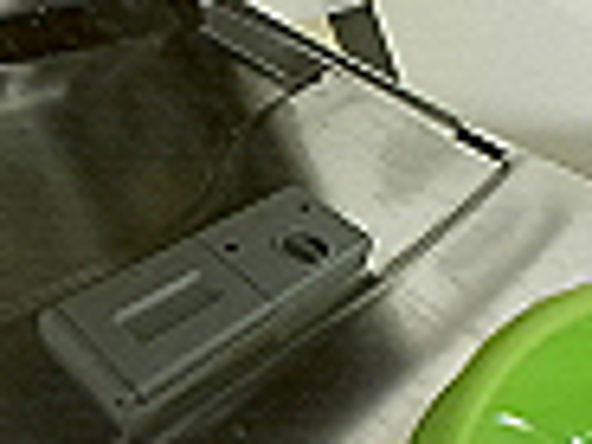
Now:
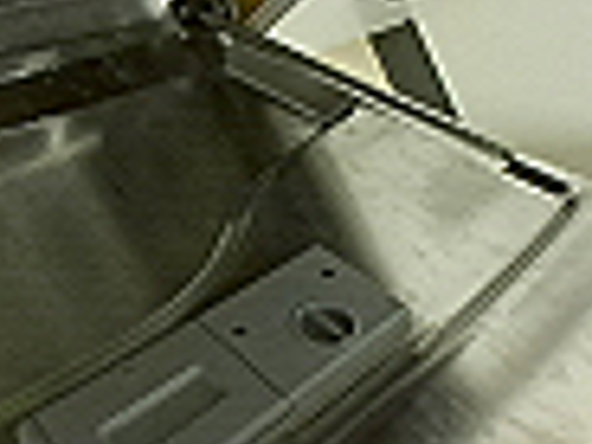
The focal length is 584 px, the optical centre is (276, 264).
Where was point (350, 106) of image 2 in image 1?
[319, 71]
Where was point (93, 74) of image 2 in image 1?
[75, 20]
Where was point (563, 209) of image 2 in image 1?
[499, 170]
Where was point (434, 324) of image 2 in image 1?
[389, 254]
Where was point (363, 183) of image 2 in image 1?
[331, 138]
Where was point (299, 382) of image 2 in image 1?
[282, 289]
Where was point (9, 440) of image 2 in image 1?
[30, 327]
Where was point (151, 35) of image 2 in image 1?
out of view
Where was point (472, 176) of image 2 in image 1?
[425, 139]
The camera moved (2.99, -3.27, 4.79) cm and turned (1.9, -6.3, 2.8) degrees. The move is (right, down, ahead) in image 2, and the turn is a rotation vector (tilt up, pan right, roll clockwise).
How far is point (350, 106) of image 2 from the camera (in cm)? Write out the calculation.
In image 1: (319, 71)
Lens distortion: small
With the camera's turn undone = (319, 71) rotated by (-1.9, 6.3, -2.8) degrees = (374, 86)
Disparity in x = 374 - 350 = 24 px
Pixels from centre = 374 - 276 = 98 px
Depth = (focal length * move right - pixels from centre * move ahead) / disparity = (584 * 2.99 - 98 * 4.79) / 24 = (1746.16 - 469.42) / 24 = 1276.74 / 24 = 53.2 cm
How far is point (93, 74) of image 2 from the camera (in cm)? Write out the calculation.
In image 1: (75, 20)
Lens distortion: small
With the camera's turn undone = (75, 20) rotated by (-1.9, 6.3, -2.8) degrees = (136, 58)
Disparity in x = 136 - 93 = 43 px
Pixels from centre = 136 - 276 = -140 px
Depth = (focal length * move right - pixels from centre * move ahead) / disparity = (584 * 2.99 - (-140) * 4.79) / 43 = (1746.16 - (-670.6)) / 43 = 2416.76 / 43 = 56.2 cm
